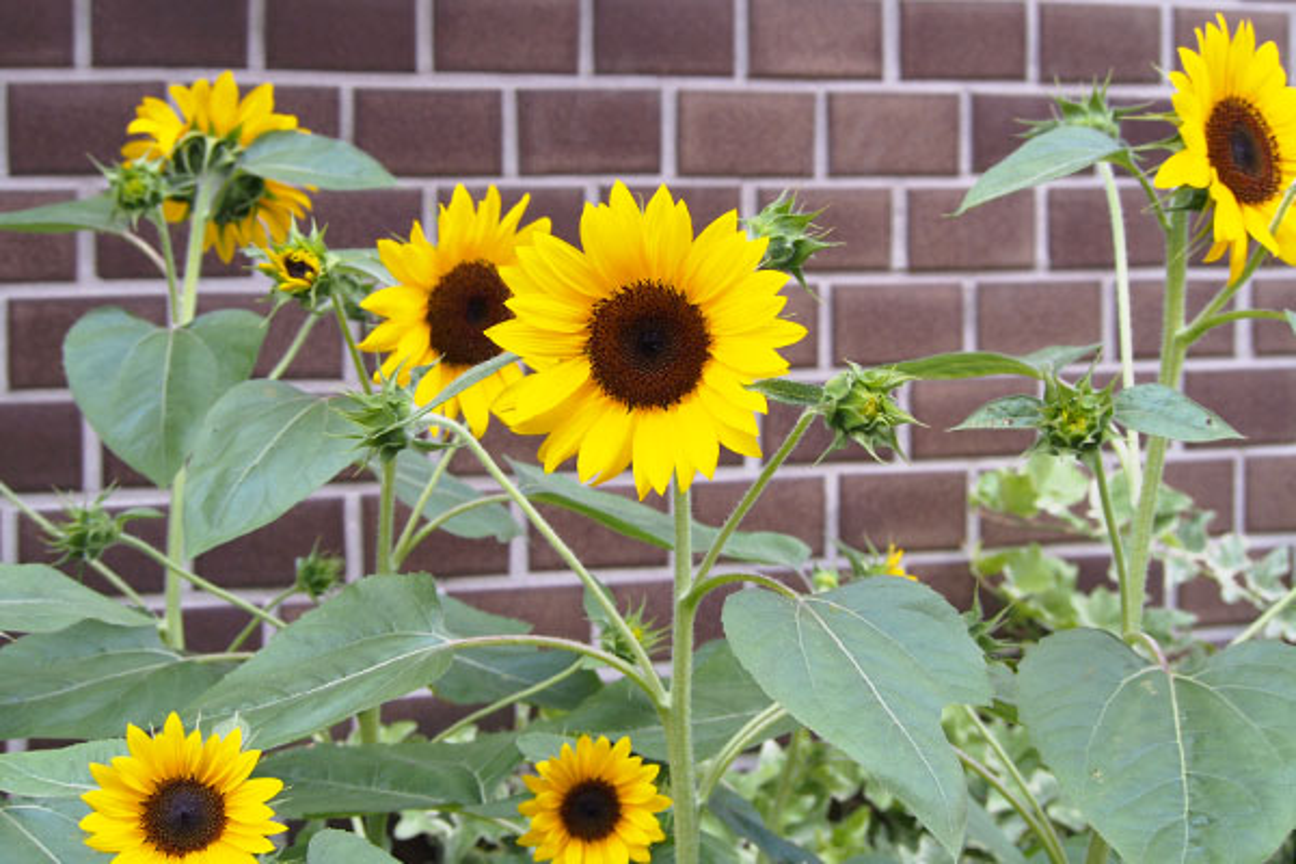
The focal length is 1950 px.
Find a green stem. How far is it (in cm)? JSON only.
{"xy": [1113, 538], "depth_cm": 93.5}
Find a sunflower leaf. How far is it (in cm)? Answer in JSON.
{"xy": [871, 681], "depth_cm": 79.3}
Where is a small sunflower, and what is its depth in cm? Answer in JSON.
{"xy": [644, 342], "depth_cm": 84.4}
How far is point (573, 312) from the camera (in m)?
0.84
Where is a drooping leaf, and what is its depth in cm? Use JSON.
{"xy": [653, 519], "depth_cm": 107.1}
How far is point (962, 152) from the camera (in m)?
1.47
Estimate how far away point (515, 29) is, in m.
1.37
